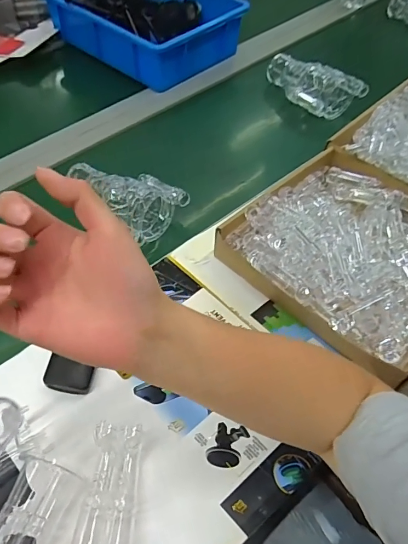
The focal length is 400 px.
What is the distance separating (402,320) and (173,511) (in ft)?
1.15

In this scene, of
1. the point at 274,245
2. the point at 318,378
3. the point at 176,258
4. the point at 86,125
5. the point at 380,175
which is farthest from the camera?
the point at 86,125

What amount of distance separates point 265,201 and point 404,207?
0.22 m

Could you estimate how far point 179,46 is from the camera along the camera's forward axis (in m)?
0.88

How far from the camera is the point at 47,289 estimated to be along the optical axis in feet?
0.80

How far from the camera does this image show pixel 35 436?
16.19 inches

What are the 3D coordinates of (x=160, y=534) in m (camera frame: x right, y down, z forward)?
(-0.043, 0.262, 0.357)

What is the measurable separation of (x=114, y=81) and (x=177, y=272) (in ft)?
2.42

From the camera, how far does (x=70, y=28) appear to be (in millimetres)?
991

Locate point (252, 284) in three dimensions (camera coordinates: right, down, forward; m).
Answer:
(0.067, 0.024, 0.582)

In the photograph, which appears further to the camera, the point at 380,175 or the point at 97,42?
the point at 97,42

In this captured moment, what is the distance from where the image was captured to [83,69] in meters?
1.10

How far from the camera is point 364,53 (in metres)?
1.25

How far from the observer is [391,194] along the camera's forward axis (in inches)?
25.79

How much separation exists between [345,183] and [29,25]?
94.4 cm

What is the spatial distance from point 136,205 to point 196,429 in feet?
1.09

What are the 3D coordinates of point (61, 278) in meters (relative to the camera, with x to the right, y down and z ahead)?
(-0.089, 0.006, 0.243)

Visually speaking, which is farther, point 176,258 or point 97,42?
point 97,42

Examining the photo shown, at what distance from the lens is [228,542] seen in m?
0.36

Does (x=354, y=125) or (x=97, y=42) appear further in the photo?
(x=97, y=42)

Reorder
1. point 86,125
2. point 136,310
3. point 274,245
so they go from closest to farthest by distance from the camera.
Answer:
1. point 136,310
2. point 274,245
3. point 86,125

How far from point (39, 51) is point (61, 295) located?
38.92 inches

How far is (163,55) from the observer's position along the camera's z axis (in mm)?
868
